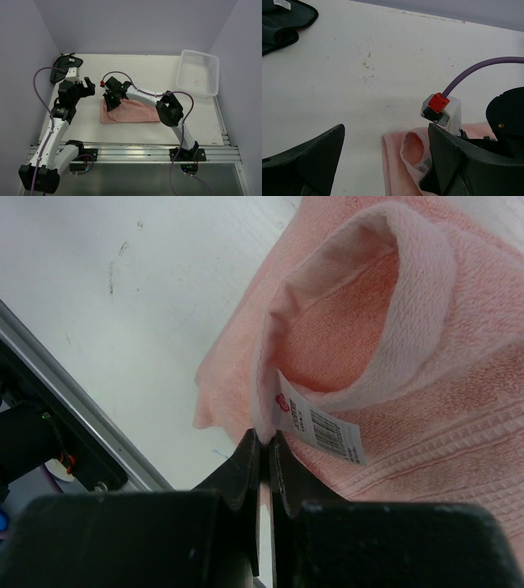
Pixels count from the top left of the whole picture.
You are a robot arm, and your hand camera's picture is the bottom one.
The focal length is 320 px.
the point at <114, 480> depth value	31.7 cm.
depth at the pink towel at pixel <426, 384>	12.5 cm.
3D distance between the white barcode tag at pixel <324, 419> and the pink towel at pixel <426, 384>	4.2 cm.
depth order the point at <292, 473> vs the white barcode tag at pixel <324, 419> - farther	The white barcode tag at pixel <324, 419>.
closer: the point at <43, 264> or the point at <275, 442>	The point at <275, 442>.
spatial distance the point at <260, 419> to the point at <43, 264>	23.5 cm.
